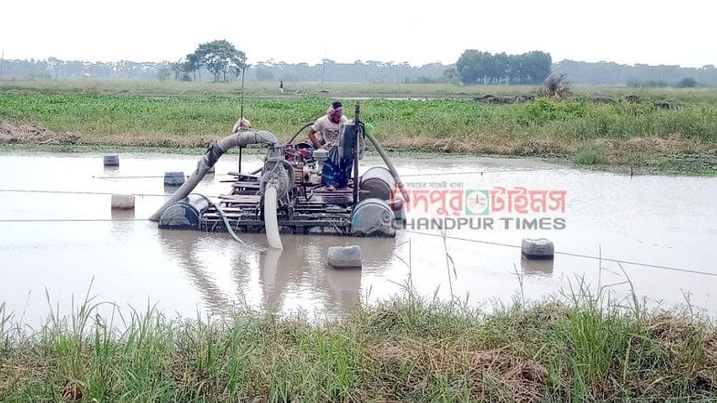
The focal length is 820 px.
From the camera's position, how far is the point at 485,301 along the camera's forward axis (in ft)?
21.0

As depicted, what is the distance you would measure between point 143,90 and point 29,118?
32243 mm

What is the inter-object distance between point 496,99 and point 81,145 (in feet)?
77.8

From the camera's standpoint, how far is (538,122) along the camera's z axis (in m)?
20.3

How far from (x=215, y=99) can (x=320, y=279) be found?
30.9m

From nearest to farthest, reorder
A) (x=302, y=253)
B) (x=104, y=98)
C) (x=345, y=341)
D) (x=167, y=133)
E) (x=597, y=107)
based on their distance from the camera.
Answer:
1. (x=345, y=341)
2. (x=302, y=253)
3. (x=167, y=133)
4. (x=597, y=107)
5. (x=104, y=98)

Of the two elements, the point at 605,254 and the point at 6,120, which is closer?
the point at 605,254

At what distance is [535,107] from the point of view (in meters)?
22.4

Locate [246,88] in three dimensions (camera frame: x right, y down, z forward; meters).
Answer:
(-8.11, -8.14, 59.10)

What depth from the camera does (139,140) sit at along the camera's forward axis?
56.7 feet

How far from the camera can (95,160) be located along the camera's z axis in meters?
15.0

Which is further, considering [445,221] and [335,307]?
[445,221]

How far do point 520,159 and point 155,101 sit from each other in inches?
844

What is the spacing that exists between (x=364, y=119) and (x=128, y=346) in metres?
17.6

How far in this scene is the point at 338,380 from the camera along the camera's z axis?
13.8ft

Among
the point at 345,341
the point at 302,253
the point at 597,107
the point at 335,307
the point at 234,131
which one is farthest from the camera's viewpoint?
the point at 597,107

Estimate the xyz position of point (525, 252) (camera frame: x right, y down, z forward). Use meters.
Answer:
(1.62, 0.49, 7.91)

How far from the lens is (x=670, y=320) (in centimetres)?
493

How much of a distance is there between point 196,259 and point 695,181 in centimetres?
896

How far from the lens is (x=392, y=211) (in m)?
8.83

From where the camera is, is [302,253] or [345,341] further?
[302,253]

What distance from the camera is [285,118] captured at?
21792mm

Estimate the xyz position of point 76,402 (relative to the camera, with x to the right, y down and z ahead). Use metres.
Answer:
(-1.41, 1.00, 4.07)
